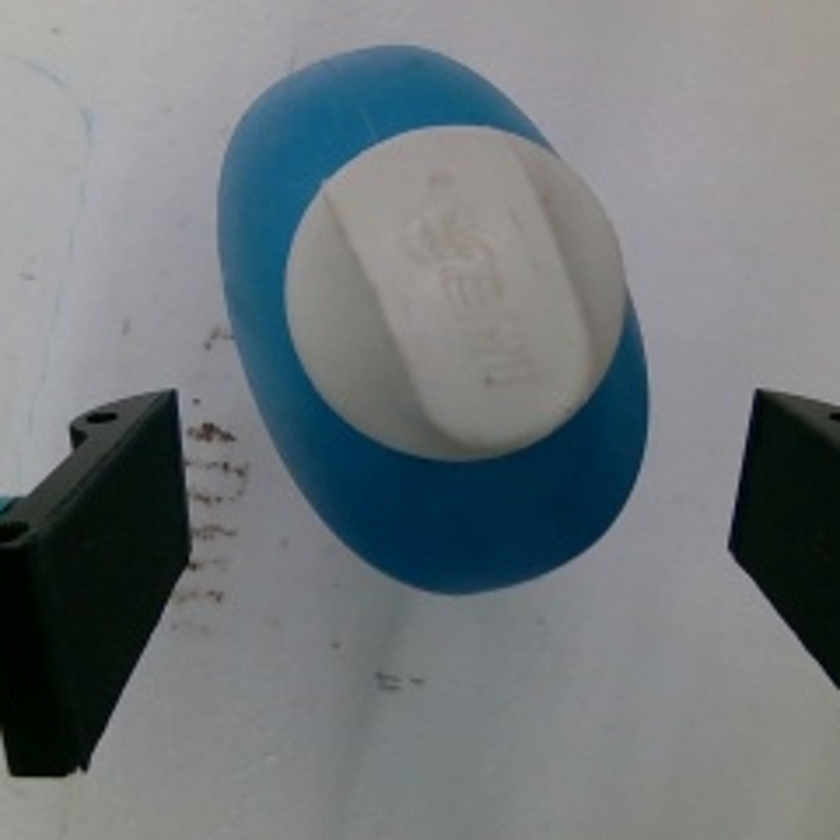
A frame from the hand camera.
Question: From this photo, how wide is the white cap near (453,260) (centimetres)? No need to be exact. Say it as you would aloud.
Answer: Three centimetres

